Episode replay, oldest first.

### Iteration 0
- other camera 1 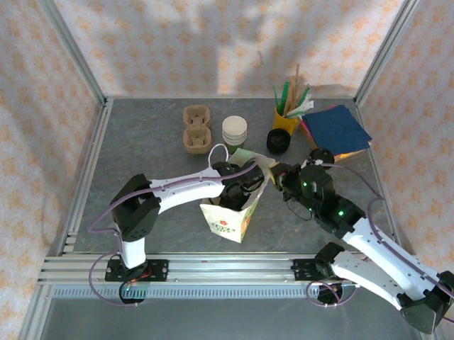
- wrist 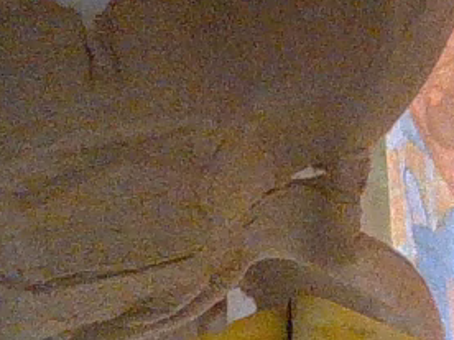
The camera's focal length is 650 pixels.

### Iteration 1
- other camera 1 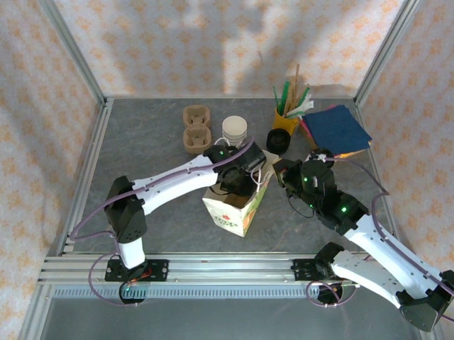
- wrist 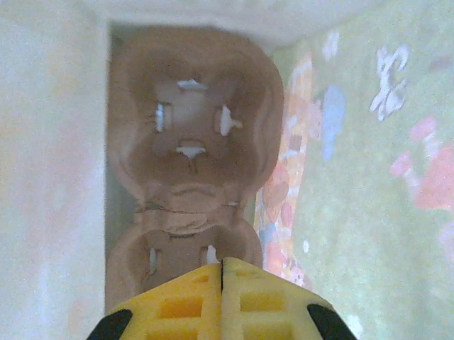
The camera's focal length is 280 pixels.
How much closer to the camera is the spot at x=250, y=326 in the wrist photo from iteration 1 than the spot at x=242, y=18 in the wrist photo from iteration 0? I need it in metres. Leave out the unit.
0.050

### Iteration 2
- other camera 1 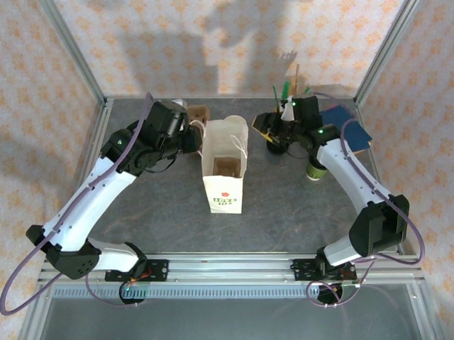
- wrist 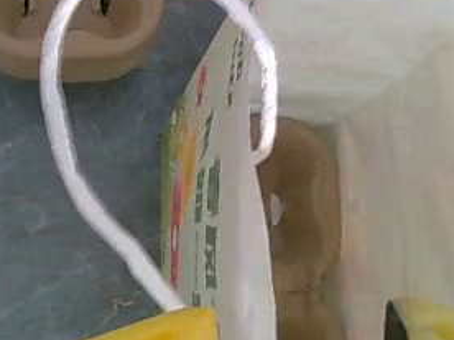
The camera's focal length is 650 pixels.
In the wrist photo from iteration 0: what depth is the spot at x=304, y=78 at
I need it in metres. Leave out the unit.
0.107
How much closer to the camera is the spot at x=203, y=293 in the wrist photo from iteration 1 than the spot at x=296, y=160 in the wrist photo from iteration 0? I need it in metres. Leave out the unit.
0.040
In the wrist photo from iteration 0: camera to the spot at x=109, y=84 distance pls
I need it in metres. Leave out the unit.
0.102
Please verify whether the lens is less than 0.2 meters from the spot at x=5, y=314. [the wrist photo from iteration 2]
No.
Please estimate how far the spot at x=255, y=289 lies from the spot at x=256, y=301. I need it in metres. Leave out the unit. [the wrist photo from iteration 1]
0.003
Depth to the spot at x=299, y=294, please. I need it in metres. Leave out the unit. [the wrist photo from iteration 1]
0.068
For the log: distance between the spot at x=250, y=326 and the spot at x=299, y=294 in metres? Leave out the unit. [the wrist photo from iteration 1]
0.017
